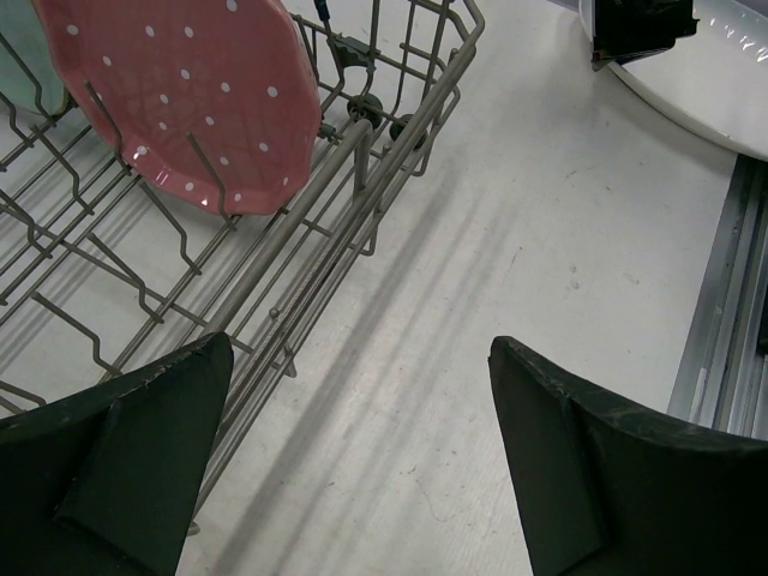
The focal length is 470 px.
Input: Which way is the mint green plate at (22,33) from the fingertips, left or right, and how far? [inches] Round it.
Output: Looks like 9 inches to the left.
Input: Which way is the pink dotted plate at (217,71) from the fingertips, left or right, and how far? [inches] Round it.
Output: Looks like 4 inches to the left.
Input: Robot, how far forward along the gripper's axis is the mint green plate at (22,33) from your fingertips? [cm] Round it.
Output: 26 centimeters forward.
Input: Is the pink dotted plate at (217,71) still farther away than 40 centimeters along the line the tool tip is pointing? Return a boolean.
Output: false
